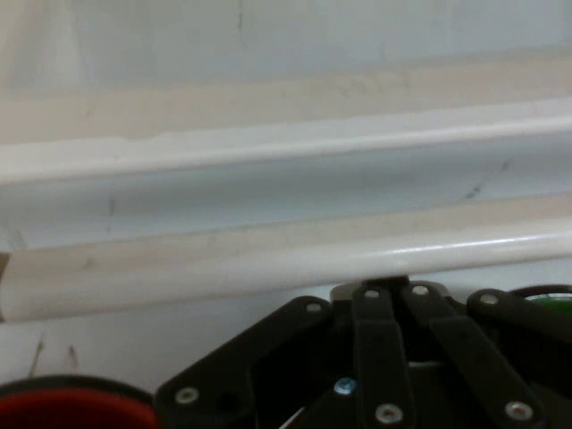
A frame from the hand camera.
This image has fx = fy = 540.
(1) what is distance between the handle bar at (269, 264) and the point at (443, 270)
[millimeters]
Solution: Roughly 55 mm.
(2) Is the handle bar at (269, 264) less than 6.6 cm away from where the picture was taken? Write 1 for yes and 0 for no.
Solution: 0
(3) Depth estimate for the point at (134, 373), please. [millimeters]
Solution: Roughly 278 mm.
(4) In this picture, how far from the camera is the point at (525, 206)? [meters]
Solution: Roughly 0.176 m.
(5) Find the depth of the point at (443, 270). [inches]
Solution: Roughly 6.7 in.
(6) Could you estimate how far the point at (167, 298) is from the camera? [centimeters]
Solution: Roughly 16.4 cm.
